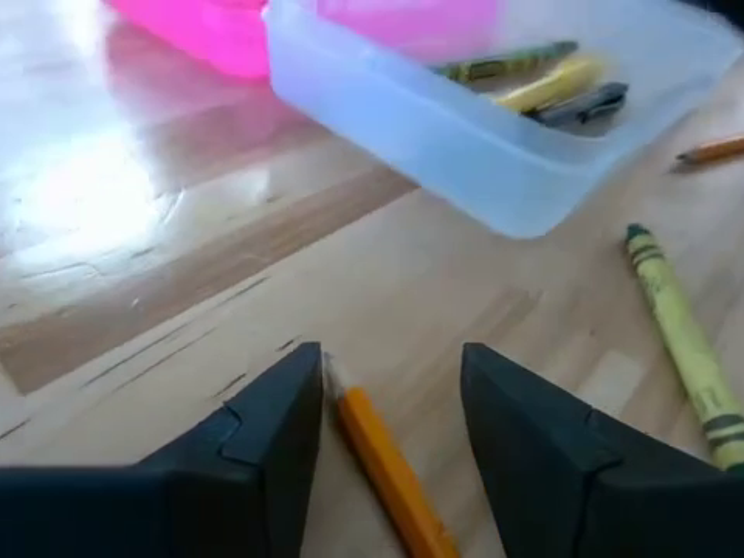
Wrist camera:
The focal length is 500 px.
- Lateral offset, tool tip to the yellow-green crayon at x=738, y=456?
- 7.6 cm to the right
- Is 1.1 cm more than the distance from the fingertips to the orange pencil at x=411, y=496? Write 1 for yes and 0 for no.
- 0
